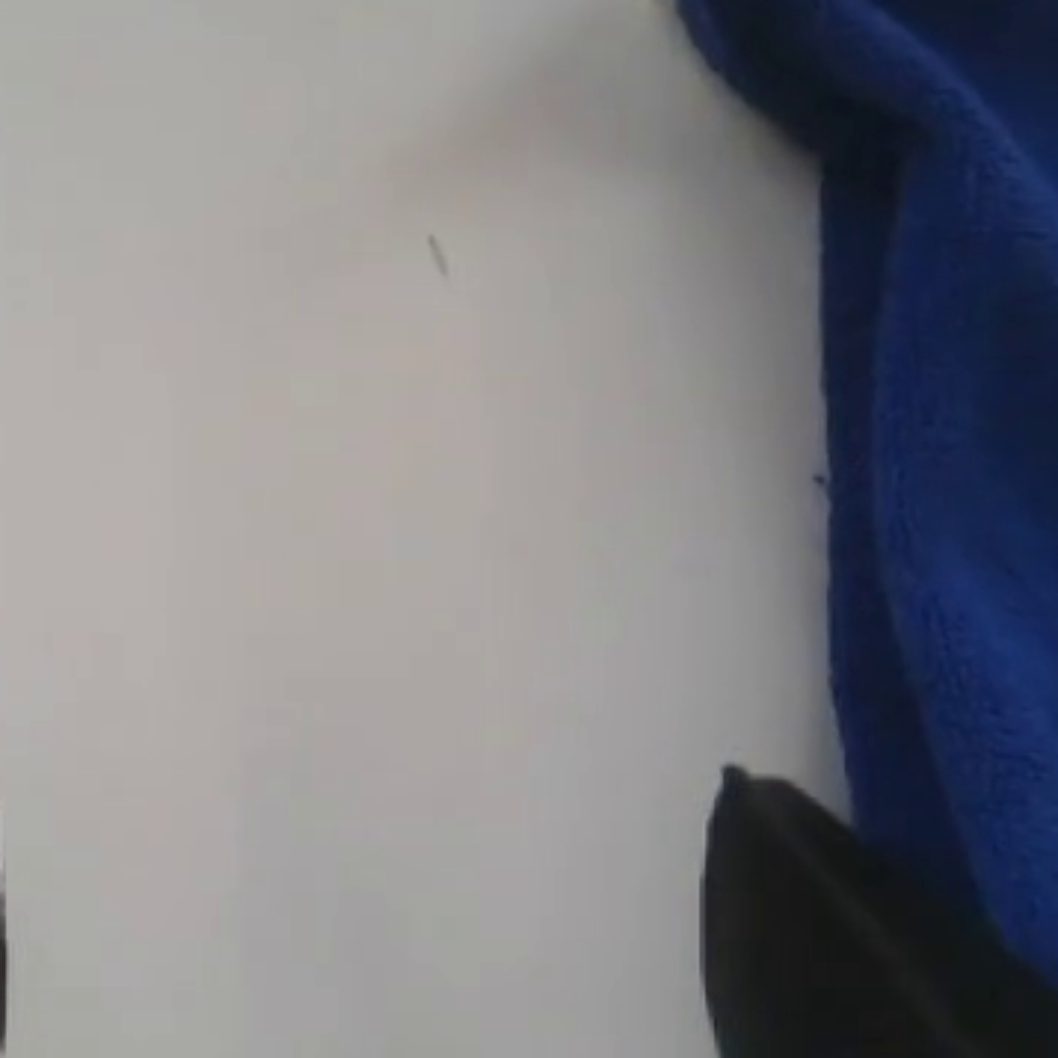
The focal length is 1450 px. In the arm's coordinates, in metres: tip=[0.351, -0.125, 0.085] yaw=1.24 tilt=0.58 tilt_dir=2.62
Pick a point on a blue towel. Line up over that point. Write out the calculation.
Blue towel: pixel (1020, 48)
Going straight down, the gripper lands at: (272, 849)
Offset right in the picture ≈ 0.107 m
Offset up in the picture ≈ 0.115 m
Picture right, in the arm's axes = (cos(yaw), sin(yaw)) = (cos(1.24), sin(1.24)) = (0.325, 0.946)
Picture up, in the arm's axes = (-sin(yaw), cos(yaw)) = (-0.946, 0.325)
Move = offset right * picture right + offset up * picture up = 0.107 * (0.325, 0.946) + 0.115 * (-0.946, 0.325) = (-0.074, 0.139) m
Goal = tip + move = (0.351, -0.125) + (-0.074, 0.139) = (0.277, 0.014) m
Distance to move = sqrt((-0.074)^2 + 0.139^2) = 0.157 m
Lined up before moving (within 0.02 m)? 0.157 >= 0.02, so no
